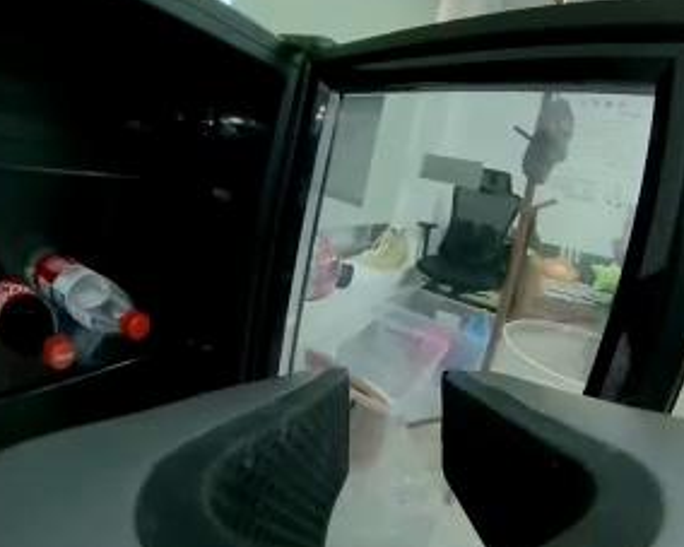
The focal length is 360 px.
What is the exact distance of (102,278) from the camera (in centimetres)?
46.0

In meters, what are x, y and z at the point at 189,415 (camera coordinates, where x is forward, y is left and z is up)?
(0.077, 0.033, -0.031)

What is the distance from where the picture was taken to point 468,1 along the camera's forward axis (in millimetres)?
2011

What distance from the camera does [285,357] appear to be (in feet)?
1.512

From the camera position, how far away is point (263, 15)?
95.4cm

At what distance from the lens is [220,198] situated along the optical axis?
424 millimetres

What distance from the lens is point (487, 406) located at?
85mm

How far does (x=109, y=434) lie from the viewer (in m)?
0.067

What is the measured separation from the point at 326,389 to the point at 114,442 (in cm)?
5.1

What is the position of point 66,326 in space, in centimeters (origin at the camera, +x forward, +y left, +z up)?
(41.4, 33.9, -7.8)

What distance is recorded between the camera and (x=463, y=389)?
0.098 metres

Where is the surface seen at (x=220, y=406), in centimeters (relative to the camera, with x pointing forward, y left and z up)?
(8.3, 2.8, -3.0)

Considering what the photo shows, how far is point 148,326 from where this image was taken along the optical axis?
42.5 centimetres
